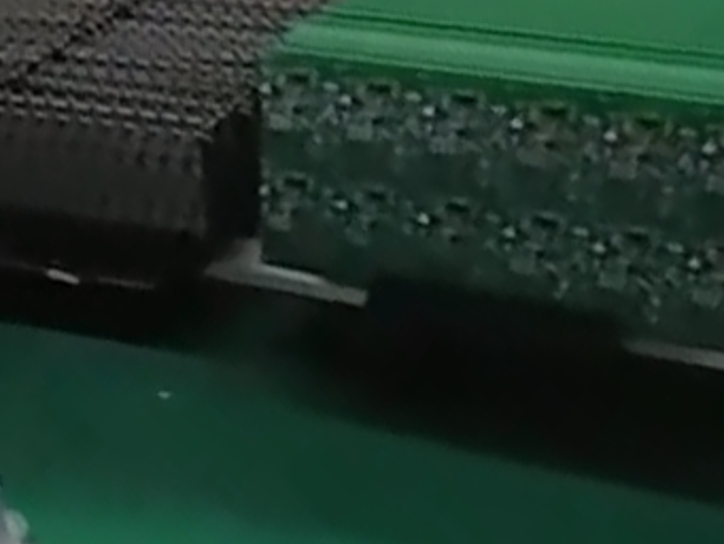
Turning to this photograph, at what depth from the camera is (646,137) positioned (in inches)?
28.64

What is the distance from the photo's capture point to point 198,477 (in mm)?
771

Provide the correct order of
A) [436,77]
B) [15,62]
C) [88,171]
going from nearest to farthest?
1. [436,77]
2. [88,171]
3. [15,62]

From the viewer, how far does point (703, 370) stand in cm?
77.2

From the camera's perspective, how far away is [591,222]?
0.756 metres

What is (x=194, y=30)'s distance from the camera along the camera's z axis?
1010 mm

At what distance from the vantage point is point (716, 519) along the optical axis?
809mm

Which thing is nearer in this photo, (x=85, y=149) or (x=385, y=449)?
(x=385, y=449)

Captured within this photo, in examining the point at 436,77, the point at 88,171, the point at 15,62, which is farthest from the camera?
the point at 15,62

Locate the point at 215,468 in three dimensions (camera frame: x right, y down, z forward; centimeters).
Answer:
(-8.1, 10.9, 77.1)

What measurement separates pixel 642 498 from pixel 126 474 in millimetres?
287

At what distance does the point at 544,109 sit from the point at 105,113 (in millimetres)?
282

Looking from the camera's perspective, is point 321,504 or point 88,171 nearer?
point 321,504

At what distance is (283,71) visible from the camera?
0.786 metres

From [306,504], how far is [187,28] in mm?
401

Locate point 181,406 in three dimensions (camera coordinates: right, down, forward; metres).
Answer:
(-0.103, 0.077, 0.792)

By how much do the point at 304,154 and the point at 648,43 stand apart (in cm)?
20.6

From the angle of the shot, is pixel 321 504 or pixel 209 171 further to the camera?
pixel 209 171

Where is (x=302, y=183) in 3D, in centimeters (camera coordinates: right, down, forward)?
(-3.5, -5.2, 81.4)

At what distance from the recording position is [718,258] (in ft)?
2.424

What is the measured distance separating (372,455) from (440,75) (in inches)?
8.36

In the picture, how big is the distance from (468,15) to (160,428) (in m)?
0.308

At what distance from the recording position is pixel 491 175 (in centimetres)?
76.5
